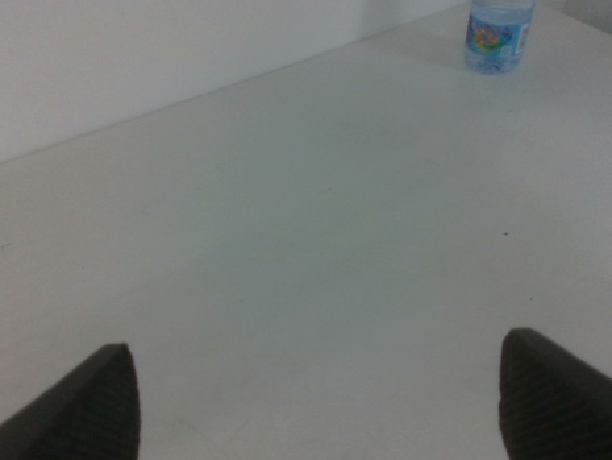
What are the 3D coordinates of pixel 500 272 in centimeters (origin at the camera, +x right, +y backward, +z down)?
(15.0, -45.8, 3.2)

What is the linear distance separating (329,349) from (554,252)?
0.200 meters

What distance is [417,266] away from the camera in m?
0.465

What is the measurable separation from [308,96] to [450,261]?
0.907ft

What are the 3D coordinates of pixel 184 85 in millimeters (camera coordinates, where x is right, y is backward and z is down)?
(-129, -638, -155)

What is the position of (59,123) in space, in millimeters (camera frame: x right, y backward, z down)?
(-242, -591, -105)

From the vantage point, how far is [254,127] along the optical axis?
616 millimetres

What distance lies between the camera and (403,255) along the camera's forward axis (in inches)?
18.73

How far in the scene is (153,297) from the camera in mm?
457

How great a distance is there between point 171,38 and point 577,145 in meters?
0.409

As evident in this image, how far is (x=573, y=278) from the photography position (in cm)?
44.9

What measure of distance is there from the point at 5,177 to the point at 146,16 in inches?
8.05

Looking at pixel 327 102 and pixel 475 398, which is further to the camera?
pixel 327 102

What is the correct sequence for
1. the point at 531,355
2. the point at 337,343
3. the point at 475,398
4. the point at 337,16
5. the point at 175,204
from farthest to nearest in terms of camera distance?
1. the point at 337,16
2. the point at 175,204
3. the point at 337,343
4. the point at 475,398
5. the point at 531,355

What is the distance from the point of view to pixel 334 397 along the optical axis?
0.387 meters

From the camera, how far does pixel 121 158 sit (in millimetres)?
587

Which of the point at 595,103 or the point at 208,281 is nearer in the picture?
the point at 208,281

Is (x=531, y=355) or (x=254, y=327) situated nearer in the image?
(x=531, y=355)

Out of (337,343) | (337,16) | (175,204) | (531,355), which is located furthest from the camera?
(337,16)

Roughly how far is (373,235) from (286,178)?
4.26 inches

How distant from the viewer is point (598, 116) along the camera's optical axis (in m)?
0.603

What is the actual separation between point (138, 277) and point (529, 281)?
0.302 metres

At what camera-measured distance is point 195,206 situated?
0.532 metres
